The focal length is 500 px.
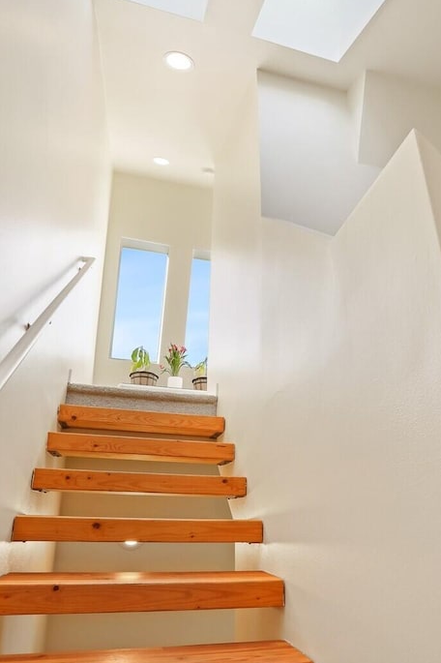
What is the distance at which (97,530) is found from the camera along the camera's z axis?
174cm

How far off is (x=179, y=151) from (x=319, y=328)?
9.38 ft

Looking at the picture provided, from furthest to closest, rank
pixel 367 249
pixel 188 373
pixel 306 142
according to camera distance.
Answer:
pixel 188 373, pixel 306 142, pixel 367 249

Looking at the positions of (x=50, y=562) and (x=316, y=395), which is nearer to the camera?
(x=316, y=395)

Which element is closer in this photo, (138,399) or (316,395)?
(316,395)

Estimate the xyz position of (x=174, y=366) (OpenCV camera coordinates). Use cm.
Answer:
(-38, 29, 420)

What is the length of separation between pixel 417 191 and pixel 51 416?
6.47 ft

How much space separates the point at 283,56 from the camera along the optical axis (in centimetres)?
283

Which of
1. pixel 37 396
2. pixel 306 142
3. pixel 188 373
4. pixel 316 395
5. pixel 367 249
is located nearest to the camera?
pixel 367 249

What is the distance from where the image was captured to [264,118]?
9.23 ft

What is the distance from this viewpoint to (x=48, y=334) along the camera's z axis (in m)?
2.26

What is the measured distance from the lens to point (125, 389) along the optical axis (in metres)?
2.89

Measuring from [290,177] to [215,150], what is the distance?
1.46 m

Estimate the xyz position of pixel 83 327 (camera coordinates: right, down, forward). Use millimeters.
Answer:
(-898, -21, 3376)

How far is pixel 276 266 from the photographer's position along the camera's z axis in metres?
2.28

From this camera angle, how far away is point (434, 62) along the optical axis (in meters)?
2.67

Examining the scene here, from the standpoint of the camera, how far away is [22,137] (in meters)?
1.56

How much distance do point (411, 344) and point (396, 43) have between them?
2215 millimetres

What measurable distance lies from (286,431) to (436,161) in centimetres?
109

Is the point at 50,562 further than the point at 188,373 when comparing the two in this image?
No

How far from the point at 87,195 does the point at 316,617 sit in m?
2.55

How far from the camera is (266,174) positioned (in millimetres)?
2658

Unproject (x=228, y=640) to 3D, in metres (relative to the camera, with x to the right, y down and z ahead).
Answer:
(0.05, 1.92, 3.06)
